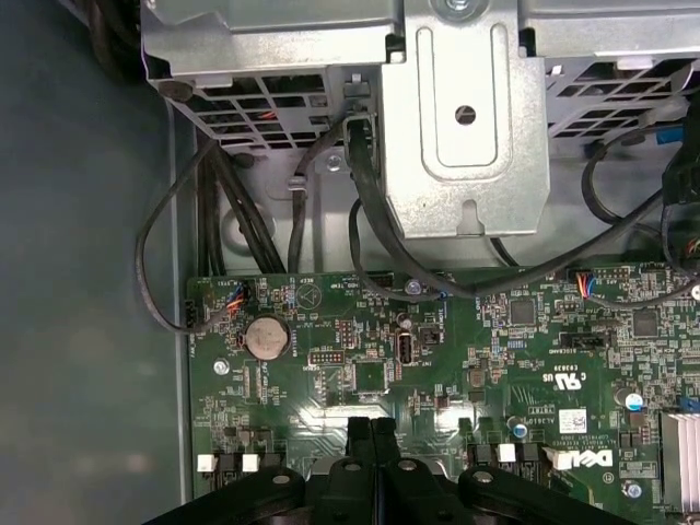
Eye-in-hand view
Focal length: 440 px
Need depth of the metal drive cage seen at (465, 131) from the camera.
Around 12.7cm
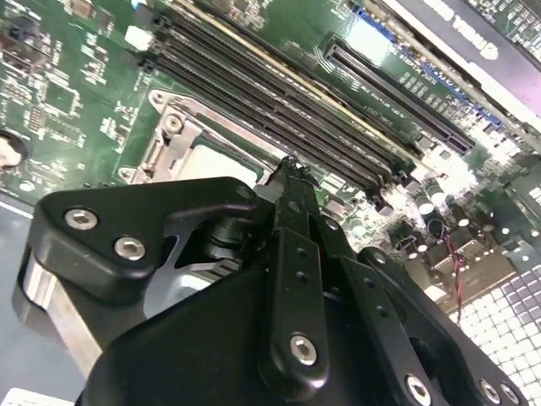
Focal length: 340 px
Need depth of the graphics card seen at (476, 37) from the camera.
Around 8.7cm
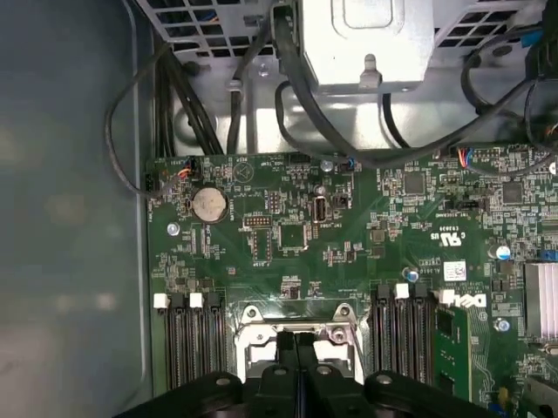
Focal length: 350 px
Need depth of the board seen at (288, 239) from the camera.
Around 20.8cm
